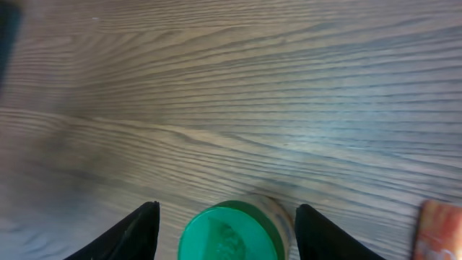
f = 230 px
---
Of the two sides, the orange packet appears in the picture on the right.
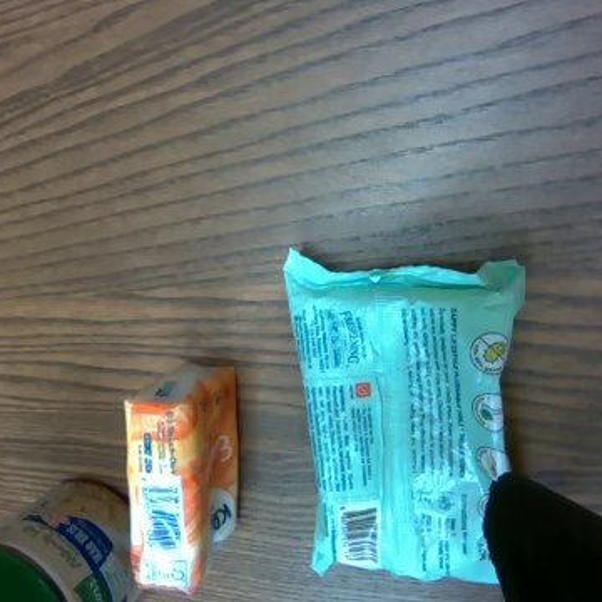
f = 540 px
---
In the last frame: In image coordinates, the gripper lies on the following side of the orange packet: right.
